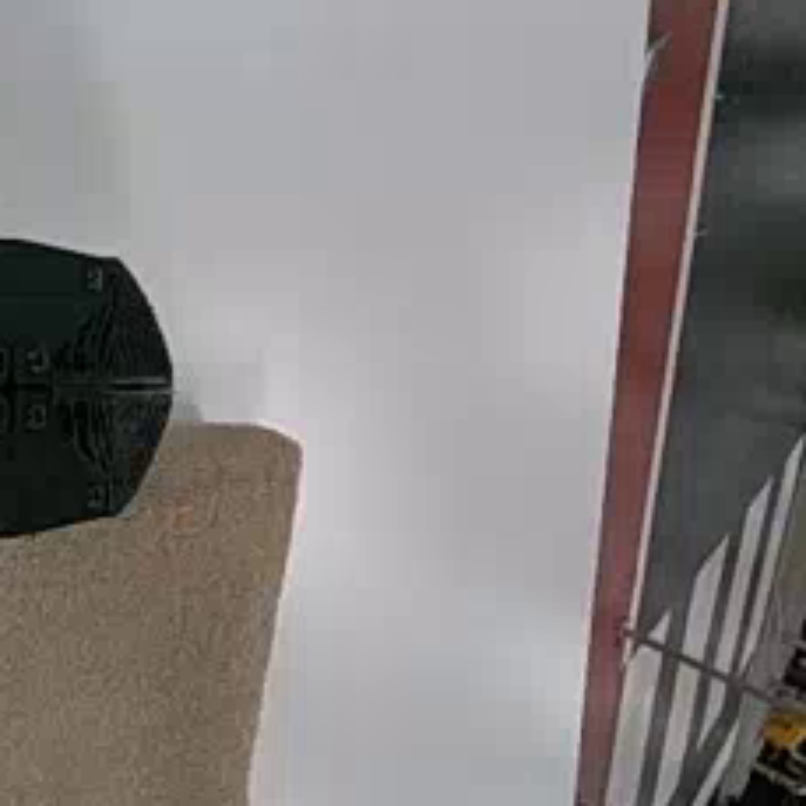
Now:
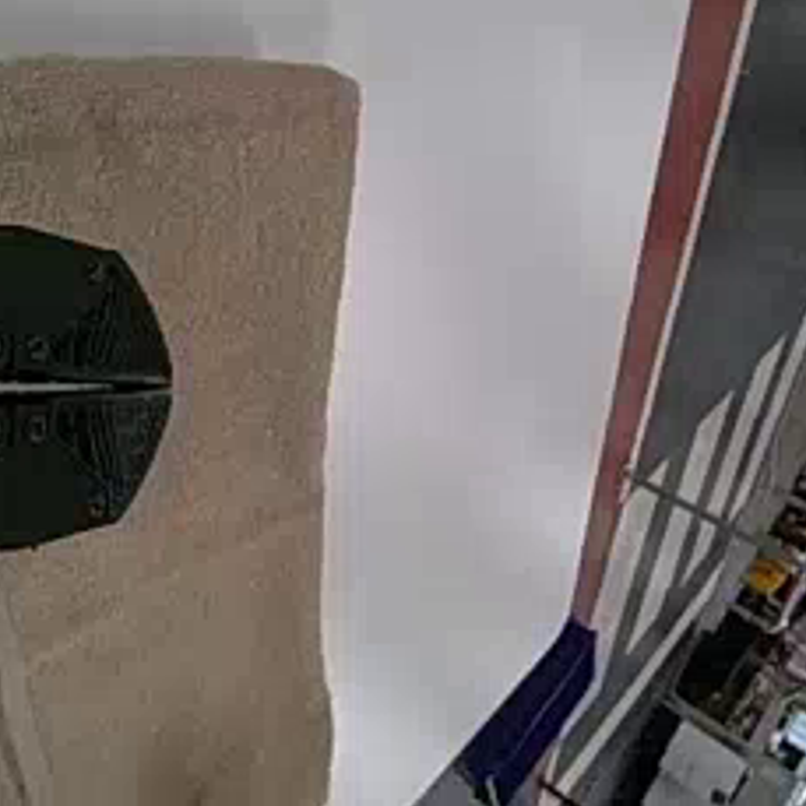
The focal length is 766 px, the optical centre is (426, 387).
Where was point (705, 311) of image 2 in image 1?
[689, 458]
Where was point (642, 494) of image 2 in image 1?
[645, 653]
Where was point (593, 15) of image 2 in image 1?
[527, 247]
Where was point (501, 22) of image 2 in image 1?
[432, 270]
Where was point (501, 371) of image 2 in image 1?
[464, 597]
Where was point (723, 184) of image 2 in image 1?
[692, 336]
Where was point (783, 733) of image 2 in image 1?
out of view
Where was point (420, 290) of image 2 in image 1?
[366, 535]
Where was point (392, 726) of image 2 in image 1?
out of view
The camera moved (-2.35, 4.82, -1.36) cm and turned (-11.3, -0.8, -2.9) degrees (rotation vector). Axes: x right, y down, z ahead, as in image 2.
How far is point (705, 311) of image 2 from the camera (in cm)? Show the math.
In image 1: (689, 458)
Lens distortion: small
With the camera's turn undone = (689, 458) rotated by (11.3, 0.8, 2.9) degrees = (701, 320)
Disparity in y = 320 − 311 = 9 px, too small to triangulate
Depth by eye ≈ 365.2 cm
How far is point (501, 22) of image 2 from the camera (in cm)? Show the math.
In image 1: (432, 270)
Lens distortion: small
With the camera's turn undone = (432, 270) rotated by (11.3, 0.8, 2.9) degrees = (454, 109)
Disparity in y = 109 − 22 = 87 px
Pixels from centre = 109 − 387 = -278 px
Depth = (focal length × move down − pixels from centre × move ahead) / disparity = (766 × 4.82 − (-278) × (-1.36)) / 87 = (3692.12 − 378.08) / 87 = 3314.04 / 87 = 38.1 cm
